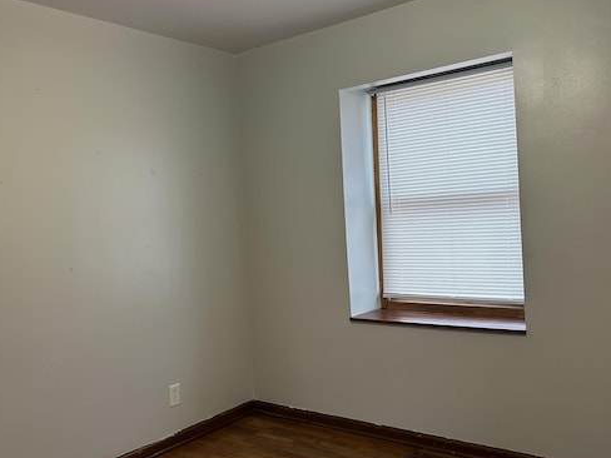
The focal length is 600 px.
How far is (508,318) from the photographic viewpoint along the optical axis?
3.30 m

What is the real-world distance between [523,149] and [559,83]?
0.34 metres

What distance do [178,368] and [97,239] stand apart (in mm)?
965

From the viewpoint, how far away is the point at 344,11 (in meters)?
3.36

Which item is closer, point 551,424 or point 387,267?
point 551,424

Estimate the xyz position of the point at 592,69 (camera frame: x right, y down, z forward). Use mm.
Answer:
(1309, -729, 2801)

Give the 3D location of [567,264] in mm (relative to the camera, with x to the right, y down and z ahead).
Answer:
(1238, 169, 2899)

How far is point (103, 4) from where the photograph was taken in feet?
9.77

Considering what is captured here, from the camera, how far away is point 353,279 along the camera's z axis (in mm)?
3663

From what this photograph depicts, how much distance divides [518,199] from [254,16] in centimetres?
174

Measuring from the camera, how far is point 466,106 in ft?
11.2

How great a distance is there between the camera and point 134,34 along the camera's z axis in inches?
134

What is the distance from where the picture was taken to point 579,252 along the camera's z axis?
113 inches

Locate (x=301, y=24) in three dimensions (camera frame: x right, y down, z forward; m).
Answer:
(-0.03, -1.21, 3.52)

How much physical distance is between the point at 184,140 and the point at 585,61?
223 cm

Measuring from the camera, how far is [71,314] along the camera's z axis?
3.03 metres

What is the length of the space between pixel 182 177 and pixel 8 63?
3.93 ft

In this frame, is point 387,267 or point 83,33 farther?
point 387,267

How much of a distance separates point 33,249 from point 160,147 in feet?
3.33

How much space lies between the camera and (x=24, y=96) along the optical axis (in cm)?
286

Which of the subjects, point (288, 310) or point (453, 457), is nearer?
point (453, 457)
